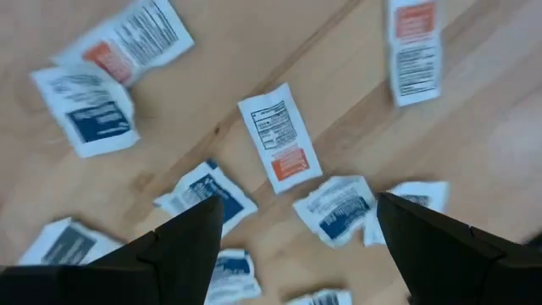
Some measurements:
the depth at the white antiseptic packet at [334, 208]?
It's about 18.3 centimetres away.
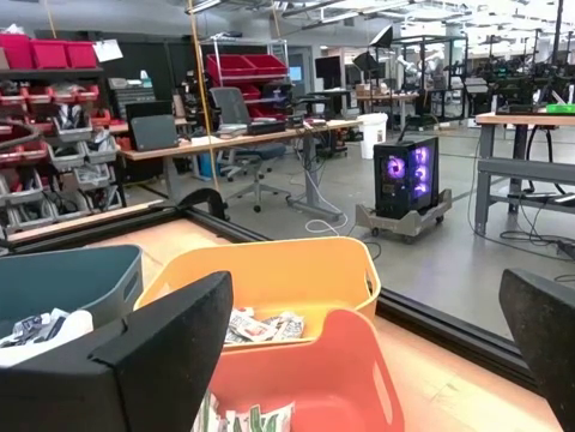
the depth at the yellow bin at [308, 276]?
It's about 44.4 centimetres away.
